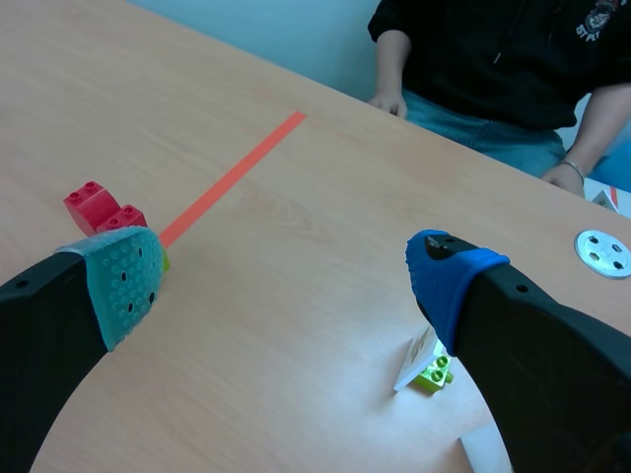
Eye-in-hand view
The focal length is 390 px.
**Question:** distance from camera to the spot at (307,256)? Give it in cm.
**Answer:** 44.7

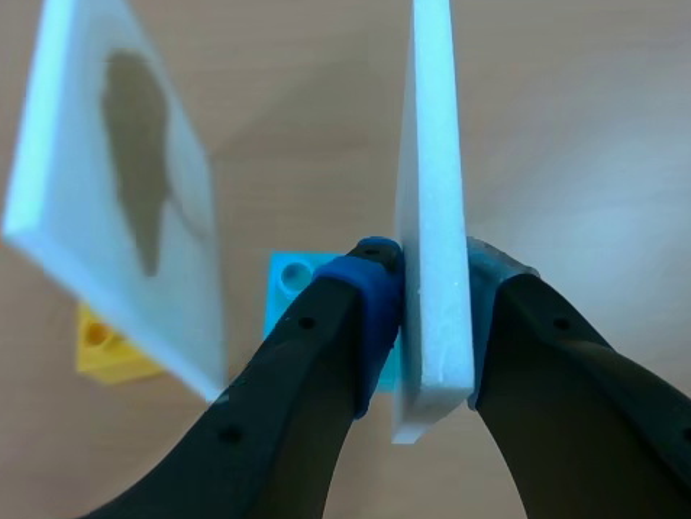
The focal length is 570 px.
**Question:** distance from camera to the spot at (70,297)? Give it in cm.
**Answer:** 19.9

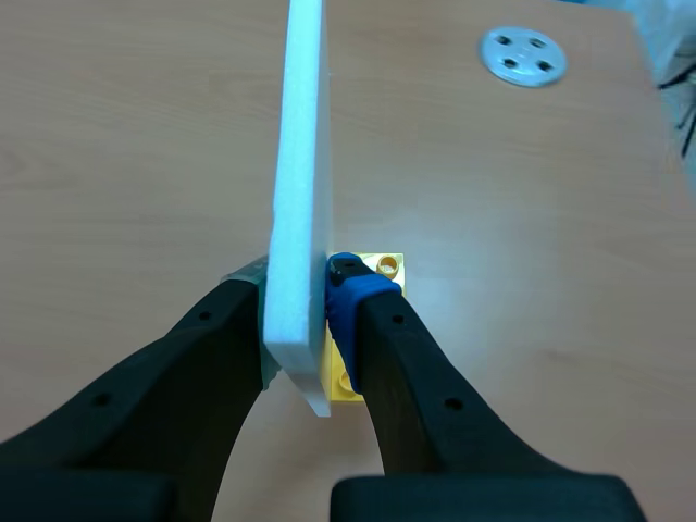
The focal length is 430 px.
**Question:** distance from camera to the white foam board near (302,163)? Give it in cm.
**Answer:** 8.9

